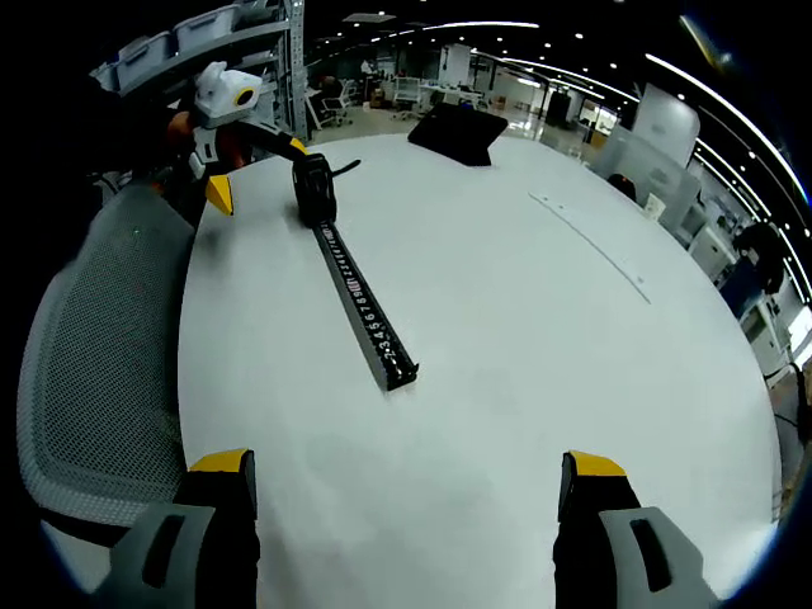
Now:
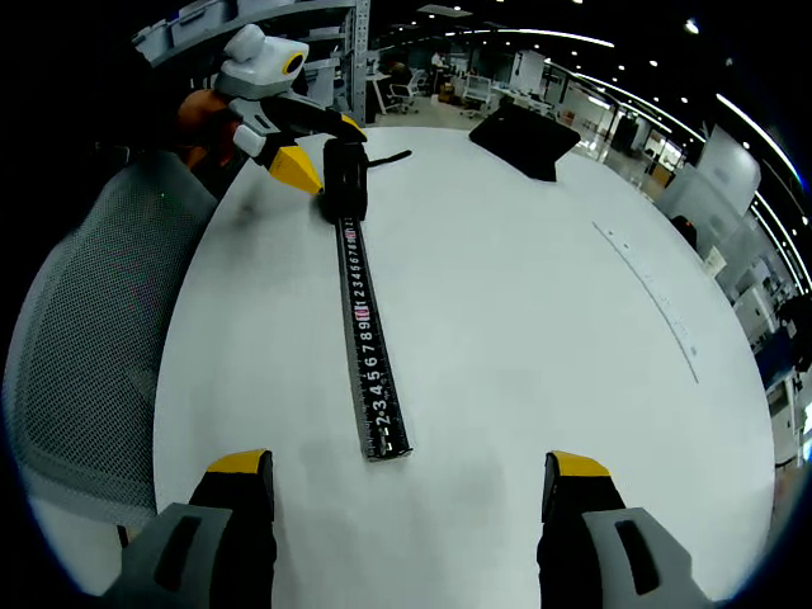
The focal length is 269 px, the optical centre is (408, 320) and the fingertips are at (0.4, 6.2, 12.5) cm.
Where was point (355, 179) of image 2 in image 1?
[325, 187]
